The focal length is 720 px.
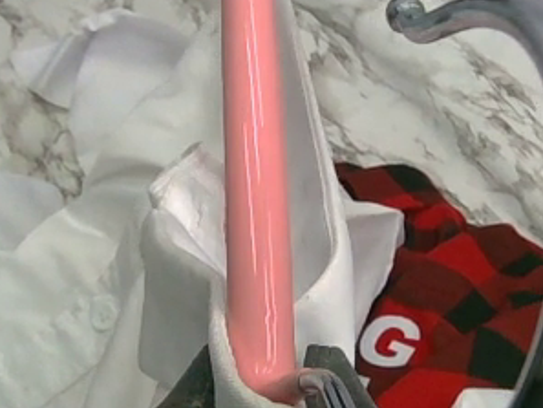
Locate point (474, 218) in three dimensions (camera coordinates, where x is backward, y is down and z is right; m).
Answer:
(-0.594, 0.013, 0.169)

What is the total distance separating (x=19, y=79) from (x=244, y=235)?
525 mm

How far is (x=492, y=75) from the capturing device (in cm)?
72.8

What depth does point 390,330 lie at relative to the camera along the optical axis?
1.239 feet

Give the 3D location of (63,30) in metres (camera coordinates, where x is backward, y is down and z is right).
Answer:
(-0.647, -0.149, -0.180)

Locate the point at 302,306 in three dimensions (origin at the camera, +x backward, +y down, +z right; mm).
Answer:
(-135, 19, 6)

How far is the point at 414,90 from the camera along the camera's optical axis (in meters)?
0.687

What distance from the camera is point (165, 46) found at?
620mm

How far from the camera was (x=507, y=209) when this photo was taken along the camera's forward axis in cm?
60.8

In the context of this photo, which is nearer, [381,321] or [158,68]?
[381,321]

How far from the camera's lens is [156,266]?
0.554 ft

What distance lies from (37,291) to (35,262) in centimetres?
1.3

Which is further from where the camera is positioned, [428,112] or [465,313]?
[428,112]

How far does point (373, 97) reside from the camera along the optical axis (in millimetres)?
670

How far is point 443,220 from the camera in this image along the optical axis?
0.475 metres

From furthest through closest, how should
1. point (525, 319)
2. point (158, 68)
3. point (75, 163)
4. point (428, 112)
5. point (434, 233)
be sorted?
point (428, 112) → point (158, 68) → point (75, 163) → point (434, 233) → point (525, 319)

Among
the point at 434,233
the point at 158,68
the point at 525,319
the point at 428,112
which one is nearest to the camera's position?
the point at 525,319

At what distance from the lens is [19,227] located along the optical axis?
1.499ft

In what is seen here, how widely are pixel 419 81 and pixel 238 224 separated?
0.605m

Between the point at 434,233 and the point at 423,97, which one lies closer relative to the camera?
the point at 434,233

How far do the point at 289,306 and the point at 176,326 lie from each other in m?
0.059

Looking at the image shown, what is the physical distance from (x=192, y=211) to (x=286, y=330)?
5.8 cm
